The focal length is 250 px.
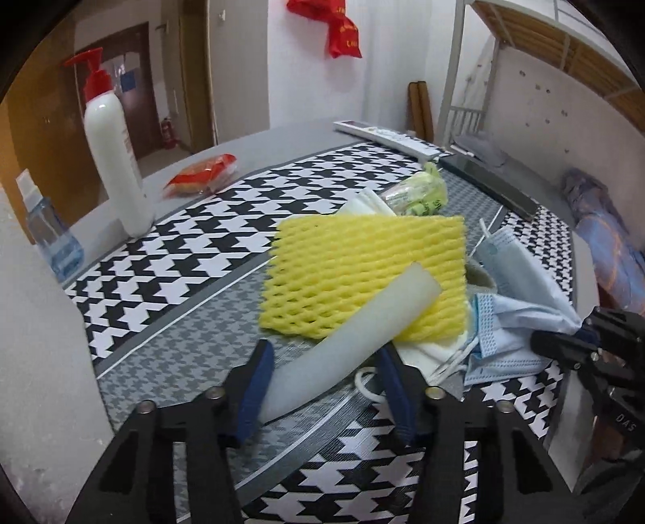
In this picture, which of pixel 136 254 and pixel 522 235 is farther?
pixel 522 235

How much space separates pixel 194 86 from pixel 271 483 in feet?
9.143

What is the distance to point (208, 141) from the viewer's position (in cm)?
212.7

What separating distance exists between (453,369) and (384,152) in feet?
1.070

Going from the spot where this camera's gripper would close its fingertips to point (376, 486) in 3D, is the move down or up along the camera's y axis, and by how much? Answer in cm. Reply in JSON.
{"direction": "down", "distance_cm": 6.2}

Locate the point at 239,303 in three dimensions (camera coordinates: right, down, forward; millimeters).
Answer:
(-54, 15, 151)

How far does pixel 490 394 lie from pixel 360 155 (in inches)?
12.56

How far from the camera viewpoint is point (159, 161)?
2.249m

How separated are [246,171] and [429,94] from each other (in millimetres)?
2363

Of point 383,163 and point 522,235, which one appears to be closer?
point 522,235

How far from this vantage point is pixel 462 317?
0.105 metres

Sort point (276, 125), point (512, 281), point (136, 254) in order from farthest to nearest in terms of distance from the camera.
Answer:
1. point (276, 125)
2. point (136, 254)
3. point (512, 281)

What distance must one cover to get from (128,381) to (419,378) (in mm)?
161

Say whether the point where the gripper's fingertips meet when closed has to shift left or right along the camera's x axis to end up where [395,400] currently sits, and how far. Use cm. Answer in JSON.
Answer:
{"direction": "right", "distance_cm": 2.6}

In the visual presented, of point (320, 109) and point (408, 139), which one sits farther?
point (320, 109)

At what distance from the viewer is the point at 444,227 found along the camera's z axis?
118mm

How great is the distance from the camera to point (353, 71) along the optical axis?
3.773 ft

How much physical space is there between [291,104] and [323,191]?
1.217 meters

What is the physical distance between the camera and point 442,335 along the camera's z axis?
0.351 ft

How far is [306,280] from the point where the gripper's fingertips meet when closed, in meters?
0.036

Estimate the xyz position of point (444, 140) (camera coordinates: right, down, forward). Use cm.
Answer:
(71.4, -83.1, 117.9)

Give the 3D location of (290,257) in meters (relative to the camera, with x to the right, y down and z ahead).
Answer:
(-0.020, -0.013, 0.142)

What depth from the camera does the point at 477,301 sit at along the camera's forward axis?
0.363 ft

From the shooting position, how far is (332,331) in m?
0.122

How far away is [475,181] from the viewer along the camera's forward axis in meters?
0.278

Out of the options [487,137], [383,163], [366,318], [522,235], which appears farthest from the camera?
[487,137]

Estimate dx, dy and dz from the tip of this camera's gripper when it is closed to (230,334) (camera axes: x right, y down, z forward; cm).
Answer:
(-5.5, -0.3, 0.6)
